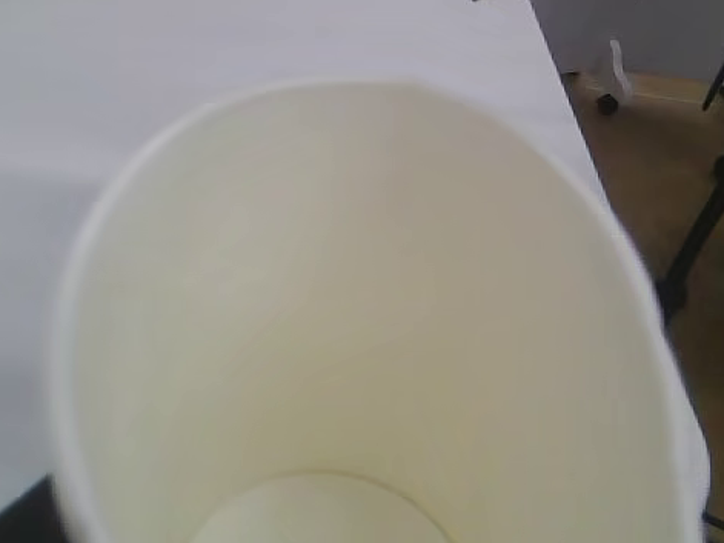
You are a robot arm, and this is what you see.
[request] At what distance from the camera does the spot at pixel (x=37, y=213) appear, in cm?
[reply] Approx. 28.4 cm.
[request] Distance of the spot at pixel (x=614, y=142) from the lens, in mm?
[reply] Approx. 1772 mm.
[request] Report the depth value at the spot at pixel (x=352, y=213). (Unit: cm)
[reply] Approx. 12.6 cm.
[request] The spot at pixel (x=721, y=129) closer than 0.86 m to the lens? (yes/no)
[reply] No.
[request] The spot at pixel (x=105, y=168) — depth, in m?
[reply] Approx. 0.310 m.
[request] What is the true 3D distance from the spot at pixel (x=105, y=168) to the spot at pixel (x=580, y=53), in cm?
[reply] Approx. 179.3 cm.
